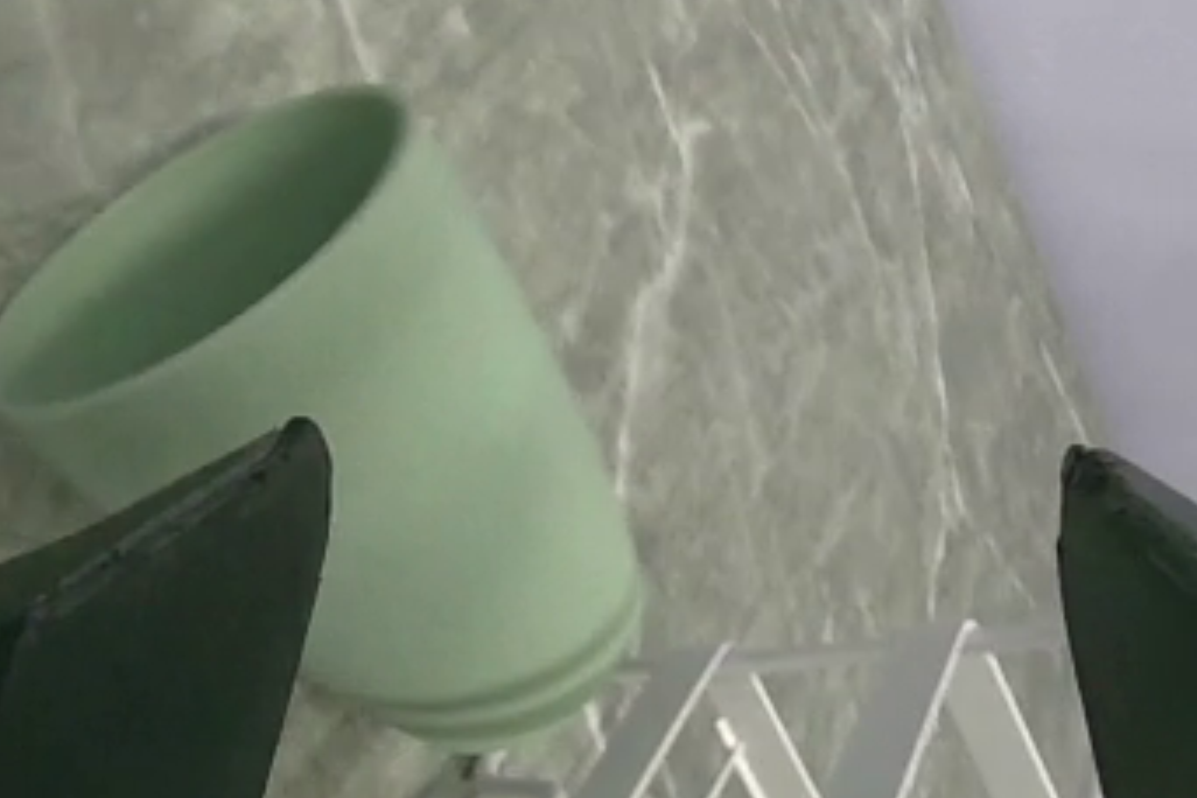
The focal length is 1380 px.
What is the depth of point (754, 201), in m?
0.442
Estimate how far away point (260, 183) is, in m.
0.246
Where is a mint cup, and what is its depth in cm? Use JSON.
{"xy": [393, 330], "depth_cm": 19.8}
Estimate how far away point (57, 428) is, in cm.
19.4
